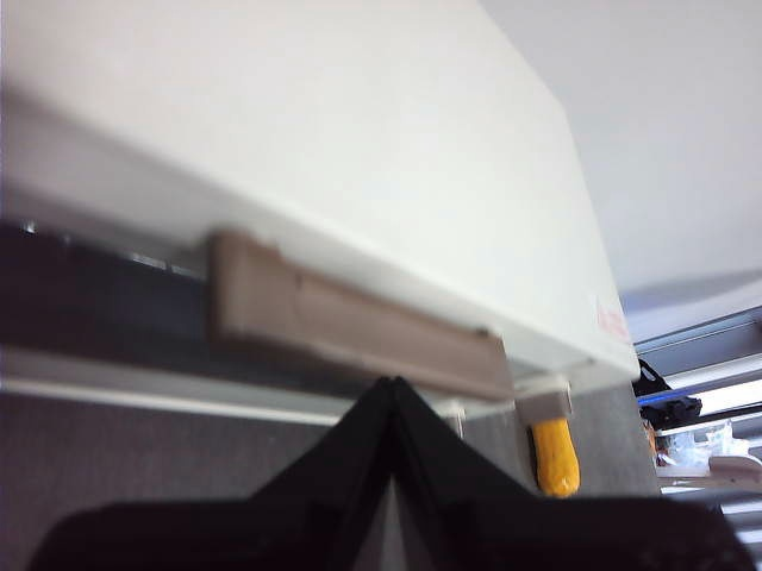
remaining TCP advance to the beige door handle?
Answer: Approximately 43 mm
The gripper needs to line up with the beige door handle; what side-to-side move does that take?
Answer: 10 mm to the left
